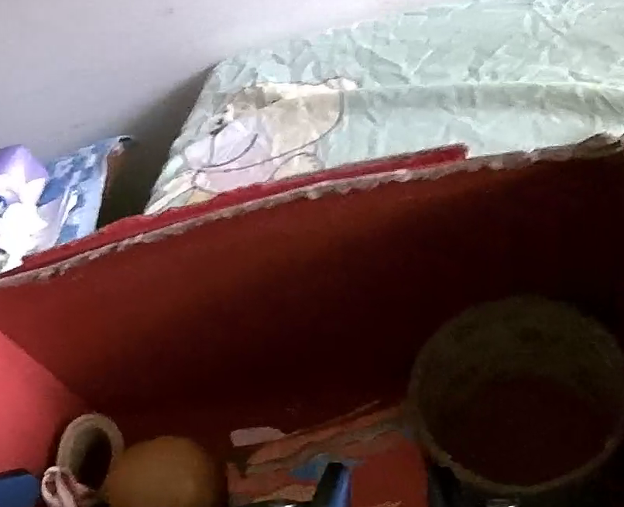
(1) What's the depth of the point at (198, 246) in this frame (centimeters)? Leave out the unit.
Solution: 21
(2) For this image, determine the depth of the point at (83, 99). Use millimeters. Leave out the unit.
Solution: 654
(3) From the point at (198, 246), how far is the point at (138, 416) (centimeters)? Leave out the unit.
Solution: 15
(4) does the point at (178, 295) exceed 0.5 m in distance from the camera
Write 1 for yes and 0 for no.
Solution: 0
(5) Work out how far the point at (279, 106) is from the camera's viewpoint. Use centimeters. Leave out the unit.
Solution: 50
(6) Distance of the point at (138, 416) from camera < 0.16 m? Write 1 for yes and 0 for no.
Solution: 0
